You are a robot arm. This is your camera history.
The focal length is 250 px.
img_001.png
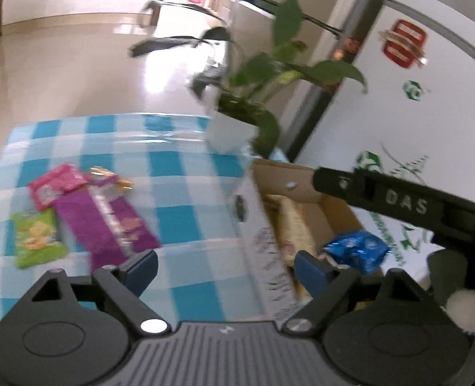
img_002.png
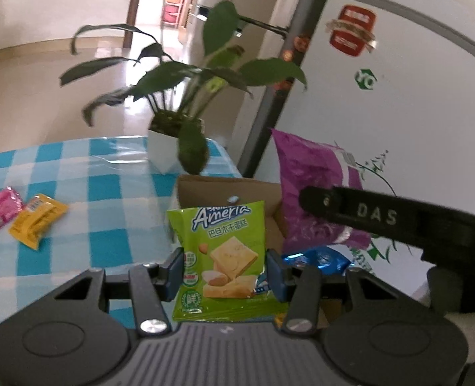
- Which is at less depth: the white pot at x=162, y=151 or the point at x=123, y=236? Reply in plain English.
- Looking at the white pot at x=162, y=151 and the point at x=123, y=236, what sits nearer the lens is the point at x=123, y=236.
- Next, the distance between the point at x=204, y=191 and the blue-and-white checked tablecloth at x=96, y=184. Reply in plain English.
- The distance separating the point at x=204, y=191 and the blue-and-white checked tablecloth at x=96, y=184 is roughly 7.2 in.
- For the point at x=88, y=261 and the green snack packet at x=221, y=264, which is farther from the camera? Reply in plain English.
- Between the point at x=88, y=261 and the green snack packet at x=221, y=264, the more distant from the lens is the point at x=88, y=261.
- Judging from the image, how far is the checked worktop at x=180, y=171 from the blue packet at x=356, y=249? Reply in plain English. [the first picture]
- The segment joining the checked worktop at x=180, y=171 and the blue packet at x=356, y=249 has a length of 11.4 in.
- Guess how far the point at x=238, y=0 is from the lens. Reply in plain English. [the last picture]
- The range from the camera to the point at x=238, y=0 is 18.3 in.
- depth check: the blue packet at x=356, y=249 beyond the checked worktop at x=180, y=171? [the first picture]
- No
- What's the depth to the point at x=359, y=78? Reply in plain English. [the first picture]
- The picture puts the point at x=359, y=78 at a depth of 12.1 in.
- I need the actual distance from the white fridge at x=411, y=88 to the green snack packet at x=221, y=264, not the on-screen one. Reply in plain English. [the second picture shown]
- The Euclidean distance from the white fridge at x=411, y=88 to the green snack packet at x=221, y=264 measures 12.5 in.
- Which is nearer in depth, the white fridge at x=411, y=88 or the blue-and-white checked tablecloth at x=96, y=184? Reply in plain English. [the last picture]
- Between the white fridge at x=411, y=88 and the blue-and-white checked tablecloth at x=96, y=184, the one more in the foreground is the white fridge.
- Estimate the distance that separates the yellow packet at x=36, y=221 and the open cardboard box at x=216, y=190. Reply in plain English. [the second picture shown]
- Straight-line distance, the yellow packet at x=36, y=221 to the open cardboard box at x=216, y=190: 10.2 in.
